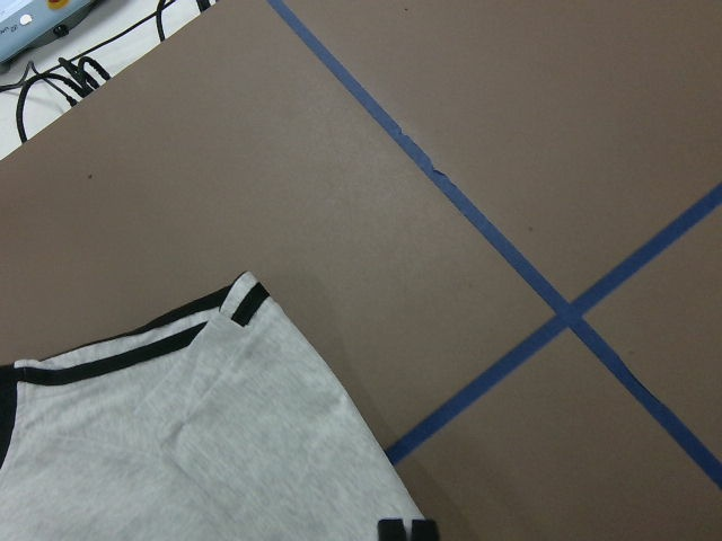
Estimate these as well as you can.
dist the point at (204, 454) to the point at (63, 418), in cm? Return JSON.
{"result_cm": 11.1}
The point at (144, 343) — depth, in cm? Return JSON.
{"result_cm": 36.8}
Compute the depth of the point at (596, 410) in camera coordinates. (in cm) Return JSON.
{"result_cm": 30.0}
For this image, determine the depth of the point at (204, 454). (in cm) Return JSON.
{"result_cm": 33.5}
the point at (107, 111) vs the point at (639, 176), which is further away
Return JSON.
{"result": "point at (107, 111)"}
